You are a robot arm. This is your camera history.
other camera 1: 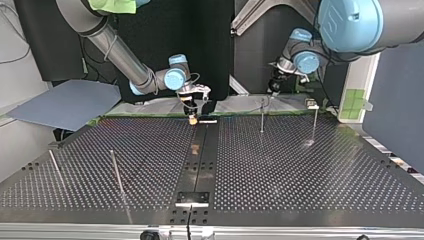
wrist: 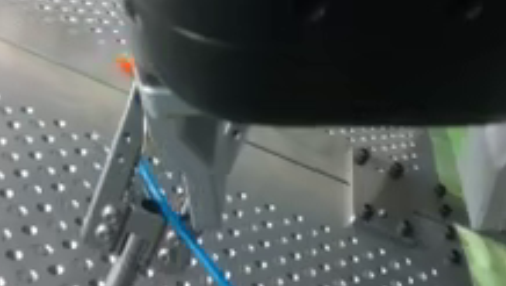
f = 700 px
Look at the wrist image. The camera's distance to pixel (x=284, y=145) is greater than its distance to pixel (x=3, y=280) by 0.205 m.
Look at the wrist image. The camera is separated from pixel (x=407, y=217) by 0.507 m.
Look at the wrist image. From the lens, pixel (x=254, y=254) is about 0.405 m away.
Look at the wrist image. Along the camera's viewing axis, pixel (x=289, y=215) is 0.455 m out.
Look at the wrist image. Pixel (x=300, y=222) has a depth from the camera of 0.453 m.
